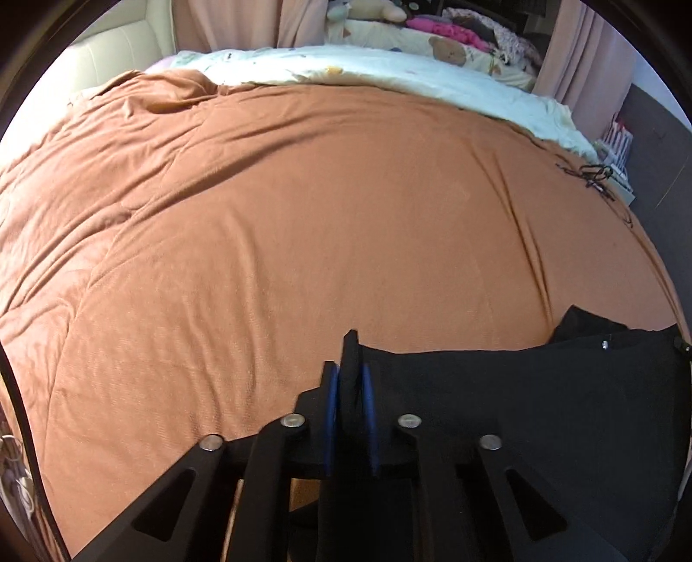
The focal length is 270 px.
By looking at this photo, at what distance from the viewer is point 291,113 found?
36.9 cm

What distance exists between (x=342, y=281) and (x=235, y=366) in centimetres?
10.2

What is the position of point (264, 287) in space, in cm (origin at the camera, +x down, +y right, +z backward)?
(-0.8, -6.3, -19.6)

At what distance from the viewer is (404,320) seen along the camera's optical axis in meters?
0.192

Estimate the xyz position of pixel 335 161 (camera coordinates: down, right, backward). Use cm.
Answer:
(-16.6, -1.4, -29.4)

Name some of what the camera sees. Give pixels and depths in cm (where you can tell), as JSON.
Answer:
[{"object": "large black garment", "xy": [519, 389]}, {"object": "pale quilt", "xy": [389, 78], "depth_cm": 46.0}, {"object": "silver snap button", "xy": [604, 345]}, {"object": "orange-brown bedspread", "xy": [325, 195], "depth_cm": 25.8}]

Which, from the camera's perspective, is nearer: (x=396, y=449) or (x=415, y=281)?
(x=396, y=449)

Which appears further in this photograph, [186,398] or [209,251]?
[209,251]

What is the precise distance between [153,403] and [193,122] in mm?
477

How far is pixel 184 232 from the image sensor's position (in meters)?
0.218

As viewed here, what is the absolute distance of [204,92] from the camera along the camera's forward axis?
0.390 metres

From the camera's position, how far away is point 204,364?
0.159m

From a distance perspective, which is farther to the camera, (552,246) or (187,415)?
(552,246)

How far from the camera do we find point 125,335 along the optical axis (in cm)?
15.7

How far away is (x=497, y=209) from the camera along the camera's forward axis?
0.284m

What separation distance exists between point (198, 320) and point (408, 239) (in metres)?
0.192

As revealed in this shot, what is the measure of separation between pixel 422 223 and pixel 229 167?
0.235m

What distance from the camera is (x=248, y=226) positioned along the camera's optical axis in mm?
228
